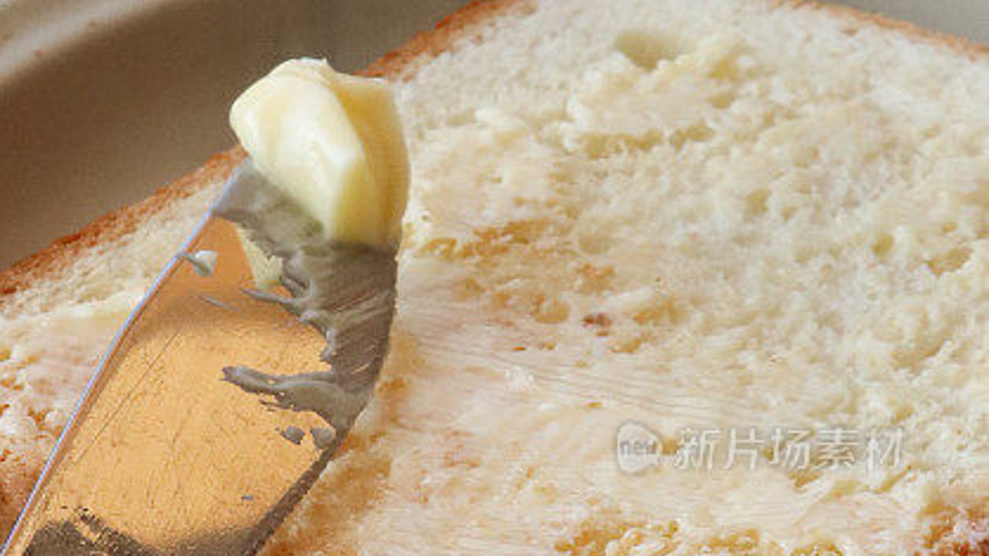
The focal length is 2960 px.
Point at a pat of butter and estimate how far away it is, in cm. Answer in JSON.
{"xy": [330, 147], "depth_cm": 30.9}
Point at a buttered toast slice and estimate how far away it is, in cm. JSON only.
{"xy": [571, 424], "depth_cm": 30.8}
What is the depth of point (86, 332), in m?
0.319
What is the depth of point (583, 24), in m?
0.361
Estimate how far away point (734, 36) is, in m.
0.350
